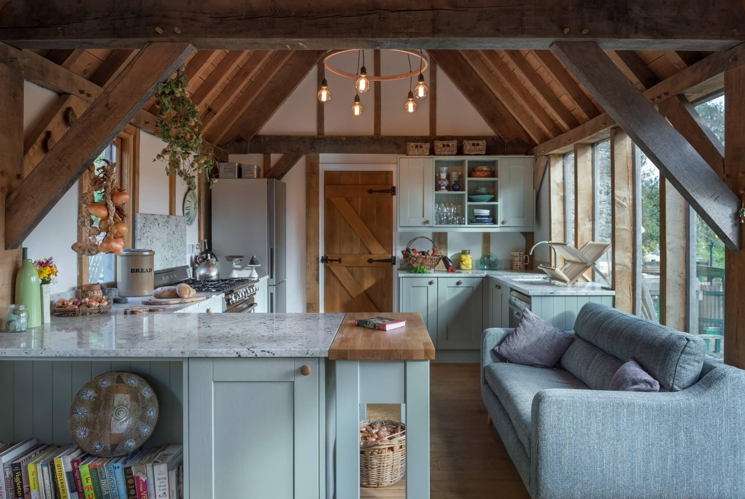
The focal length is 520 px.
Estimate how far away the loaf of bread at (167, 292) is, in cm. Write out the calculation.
Endpoints: (152, 293), (176, 291)
Real span ≈ 17.2 cm
Span in pixels = √((176 − 152)² + (293 − 291)²) = 24 px
Depth = focal length × real span ÷ span in pixels = 520 × 17.2 ÷ 24 = 372.7 cm
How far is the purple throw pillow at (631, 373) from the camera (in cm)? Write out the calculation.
Endpoints: (609, 385), (660, 387)
Real span ≈ 24.0 cm
Span in pixels = √((660 − 609)² + (387 − 385)²) = 51 px
Depth = focal length × real span ÷ span in pixels = 520 × 24.0 ÷ 51 = 244.7 cm
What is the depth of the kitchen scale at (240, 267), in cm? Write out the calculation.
Endpoints: (225, 258), (257, 259)
Real span ≈ 34.3 cm
Span in pixels = √((257 − 225)² + (259 − 258)²) = 32 px
Depth = focal length × real span ÷ span in pixels = 520 × 34.3 ÷ 32 = 557.4 cm
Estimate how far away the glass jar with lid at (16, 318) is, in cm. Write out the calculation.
Endpoints: (16, 304), (16, 332)
Real span ≈ 13.4 cm
Span in pixels = 332 − 304 = 28 px
Depth = focal length × real span ÷ span in pixels = 520 × 13.4 ÷ 28 = 248.9 cm
